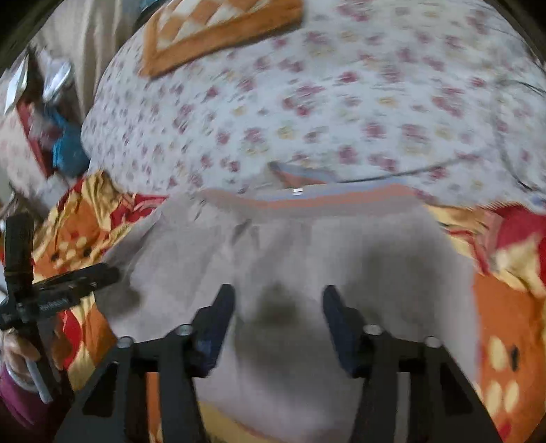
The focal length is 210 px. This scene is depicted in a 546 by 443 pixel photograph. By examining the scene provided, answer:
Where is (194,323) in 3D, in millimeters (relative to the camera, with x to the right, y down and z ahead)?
(-34, 43, 80)

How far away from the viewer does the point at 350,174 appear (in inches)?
11.53

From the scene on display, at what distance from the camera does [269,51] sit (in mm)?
286

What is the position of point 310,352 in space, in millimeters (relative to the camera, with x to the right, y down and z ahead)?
(30, 108, 151)

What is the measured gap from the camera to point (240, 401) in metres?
0.126

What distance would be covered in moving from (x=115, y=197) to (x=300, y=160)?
0.543m

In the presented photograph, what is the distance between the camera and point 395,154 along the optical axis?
25.9 cm

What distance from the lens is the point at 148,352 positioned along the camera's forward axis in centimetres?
6.1

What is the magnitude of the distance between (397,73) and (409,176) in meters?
0.174

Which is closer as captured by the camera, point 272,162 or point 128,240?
point 128,240

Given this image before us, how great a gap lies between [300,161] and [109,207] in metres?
0.542

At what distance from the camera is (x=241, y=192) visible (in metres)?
0.376

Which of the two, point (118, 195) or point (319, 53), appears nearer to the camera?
point (319, 53)

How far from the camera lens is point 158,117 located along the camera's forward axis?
1.357ft

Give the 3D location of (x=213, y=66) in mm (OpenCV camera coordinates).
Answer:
(-115, -302, 324)

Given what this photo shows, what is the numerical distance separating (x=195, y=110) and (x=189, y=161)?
10.6cm

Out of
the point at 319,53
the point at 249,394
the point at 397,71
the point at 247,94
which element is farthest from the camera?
the point at 247,94

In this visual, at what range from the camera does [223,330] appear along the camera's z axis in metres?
0.089

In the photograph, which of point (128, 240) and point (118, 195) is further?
point (118, 195)

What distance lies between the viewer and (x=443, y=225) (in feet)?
0.779

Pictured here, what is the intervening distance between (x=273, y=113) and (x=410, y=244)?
276 mm

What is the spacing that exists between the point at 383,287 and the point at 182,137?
1.414 ft

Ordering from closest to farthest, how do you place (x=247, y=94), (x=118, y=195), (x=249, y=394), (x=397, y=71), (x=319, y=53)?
(x=249, y=394)
(x=397, y=71)
(x=319, y=53)
(x=247, y=94)
(x=118, y=195)
